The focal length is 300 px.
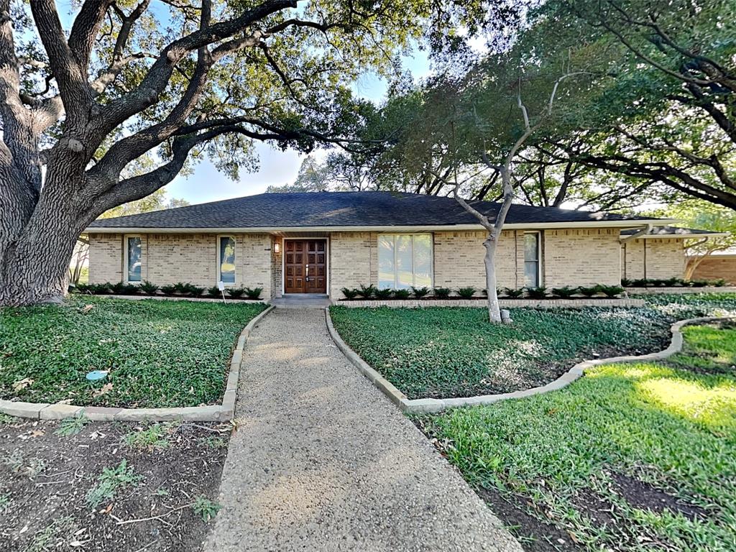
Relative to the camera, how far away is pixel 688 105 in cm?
967

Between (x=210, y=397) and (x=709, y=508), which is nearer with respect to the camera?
(x=709, y=508)

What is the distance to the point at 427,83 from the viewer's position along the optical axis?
834cm

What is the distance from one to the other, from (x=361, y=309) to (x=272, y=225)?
4.33 m

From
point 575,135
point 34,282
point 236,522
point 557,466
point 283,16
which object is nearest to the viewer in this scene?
point 236,522

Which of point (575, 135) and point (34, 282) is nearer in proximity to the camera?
point (34, 282)

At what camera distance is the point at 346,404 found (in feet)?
11.5

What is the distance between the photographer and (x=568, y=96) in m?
7.32

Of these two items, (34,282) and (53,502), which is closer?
(53,502)

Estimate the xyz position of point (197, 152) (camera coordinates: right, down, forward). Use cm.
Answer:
(-691, -499, 1195)

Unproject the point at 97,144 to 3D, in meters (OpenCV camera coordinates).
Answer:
(-5.67, -2.76, 6.19)

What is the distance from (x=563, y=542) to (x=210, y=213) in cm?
1343

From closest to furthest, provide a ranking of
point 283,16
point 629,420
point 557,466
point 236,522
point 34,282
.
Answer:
point 236,522 → point 557,466 → point 629,420 → point 34,282 → point 283,16

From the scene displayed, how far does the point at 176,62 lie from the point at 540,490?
31.2 feet

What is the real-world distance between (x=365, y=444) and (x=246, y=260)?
9603 mm

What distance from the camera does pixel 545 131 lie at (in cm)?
990

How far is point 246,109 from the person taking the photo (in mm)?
9953

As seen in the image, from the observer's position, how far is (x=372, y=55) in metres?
9.17

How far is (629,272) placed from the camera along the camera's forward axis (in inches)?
528

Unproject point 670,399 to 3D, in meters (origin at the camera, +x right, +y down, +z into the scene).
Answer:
(3.61, 1.47, 3.52)

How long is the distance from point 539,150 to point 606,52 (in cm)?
820

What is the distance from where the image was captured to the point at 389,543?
1738 mm

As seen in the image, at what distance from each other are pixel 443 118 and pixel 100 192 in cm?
836
